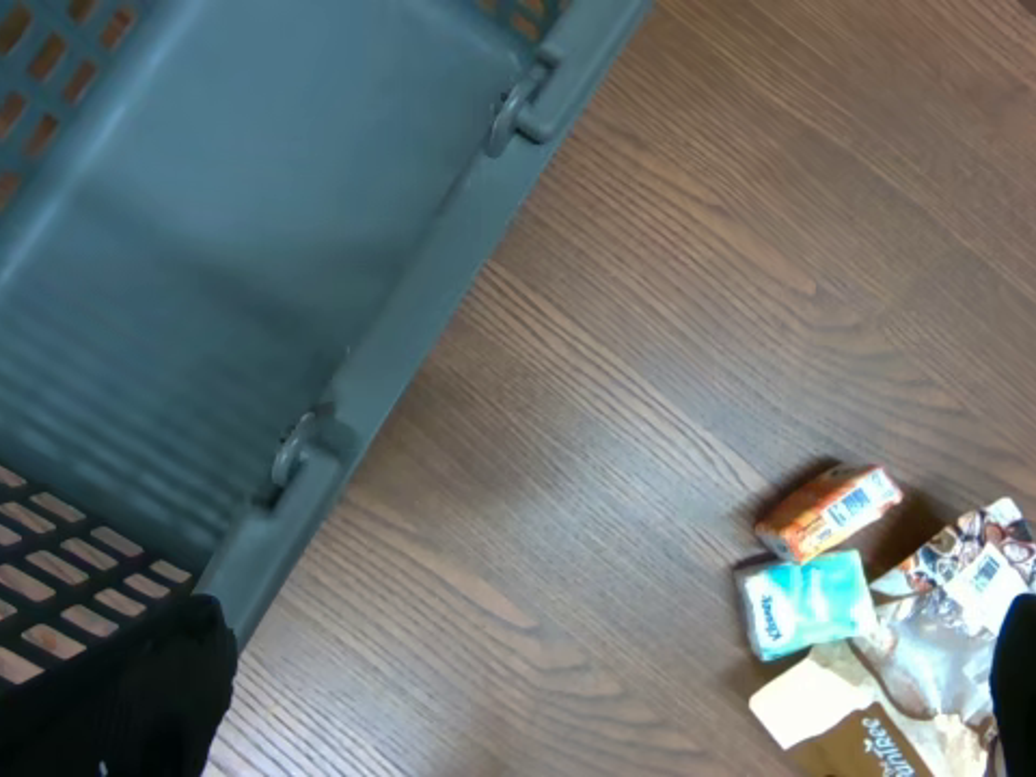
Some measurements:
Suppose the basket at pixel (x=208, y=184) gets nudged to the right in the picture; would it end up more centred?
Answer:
yes
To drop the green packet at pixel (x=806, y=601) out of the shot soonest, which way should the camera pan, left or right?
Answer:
left
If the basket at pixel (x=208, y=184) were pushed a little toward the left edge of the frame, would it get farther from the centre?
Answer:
yes
